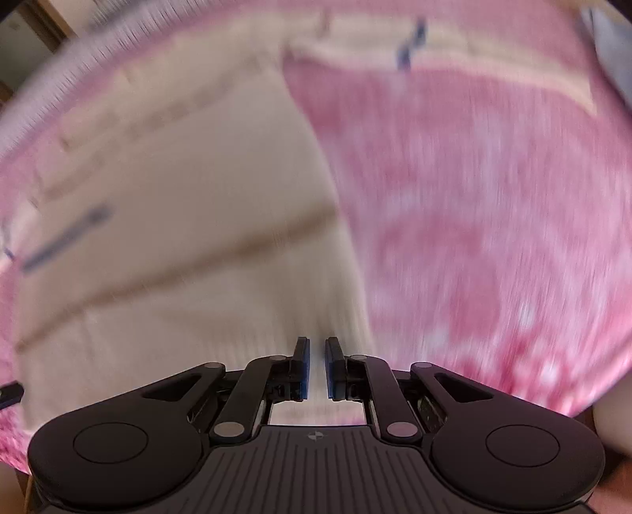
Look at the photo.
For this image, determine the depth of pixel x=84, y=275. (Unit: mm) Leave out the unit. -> 252
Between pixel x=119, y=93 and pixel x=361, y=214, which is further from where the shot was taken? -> pixel x=119, y=93
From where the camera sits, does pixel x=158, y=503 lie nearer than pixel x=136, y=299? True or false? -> true
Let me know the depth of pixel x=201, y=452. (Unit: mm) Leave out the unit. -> 49
